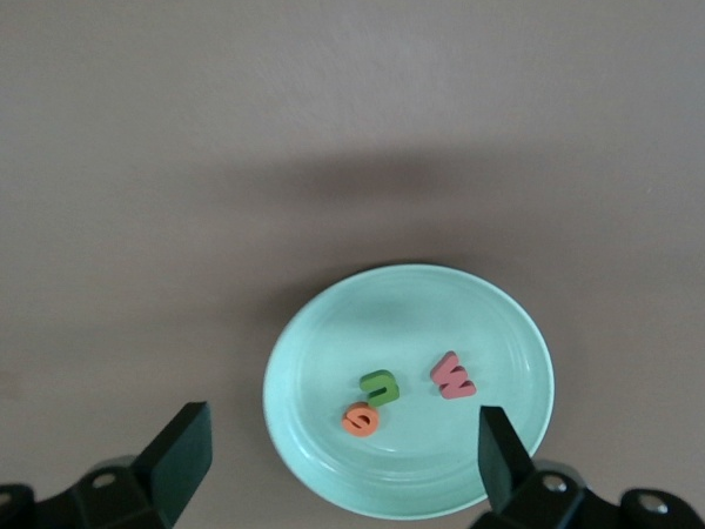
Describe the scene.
A round, light turquoise plate sits on a plain greyish surface with soft shadows across it. Three small pieces shaped like letters or numbers, one green, one orange and one pinkish red, lie on the plate. Two black gripper fingers reach in from the bottom of the view.
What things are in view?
Turquoise plate, three small colored character-shaped pieces, black gripper fingers
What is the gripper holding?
Nothing; its fingers are open
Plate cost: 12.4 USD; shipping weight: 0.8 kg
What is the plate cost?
12.4 USD
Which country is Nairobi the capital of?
Kenya
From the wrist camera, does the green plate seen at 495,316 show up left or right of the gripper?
Right
